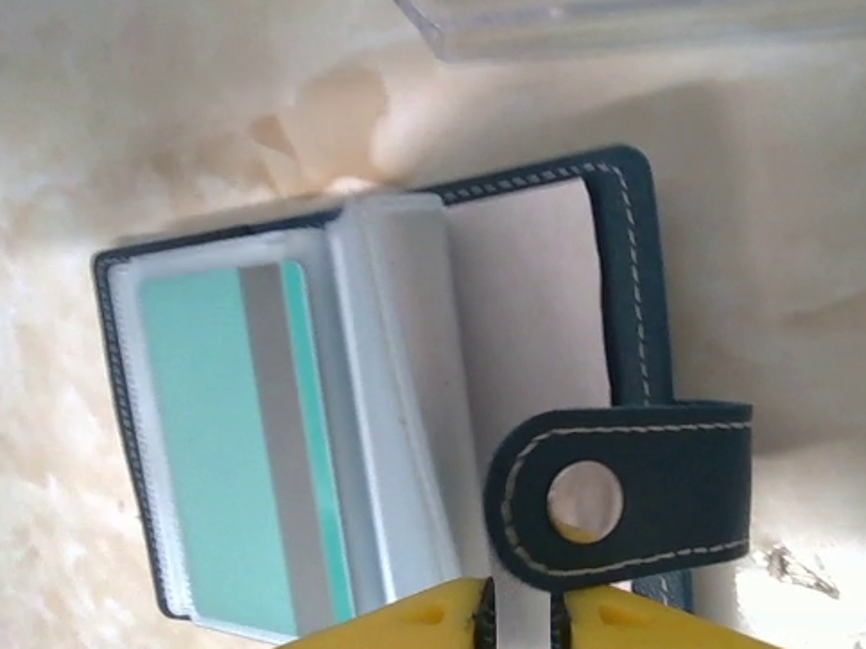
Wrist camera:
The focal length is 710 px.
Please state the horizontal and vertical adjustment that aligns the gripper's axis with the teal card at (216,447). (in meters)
0.073 m to the left; 0.023 m down
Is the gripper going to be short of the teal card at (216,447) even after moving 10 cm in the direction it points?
no
